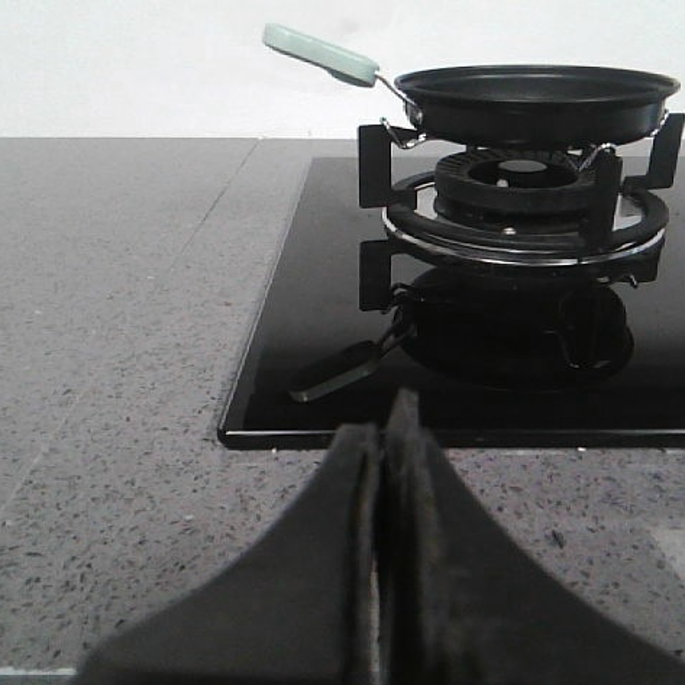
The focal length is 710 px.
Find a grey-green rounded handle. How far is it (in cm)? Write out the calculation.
Location: (348, 65)
Endpoints: (264, 32), (375, 77)
Span in pixels = sqrt((375 - 264)^2 + (77 - 32)^2) = 120 px
True span ≈ 6.3 cm
Depth = focal length * true span / span in pixels = 710 * 6.3 / 120 = 37.3 cm
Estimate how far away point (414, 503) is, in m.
0.093
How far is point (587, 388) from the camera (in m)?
0.278
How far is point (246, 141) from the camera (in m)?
0.697
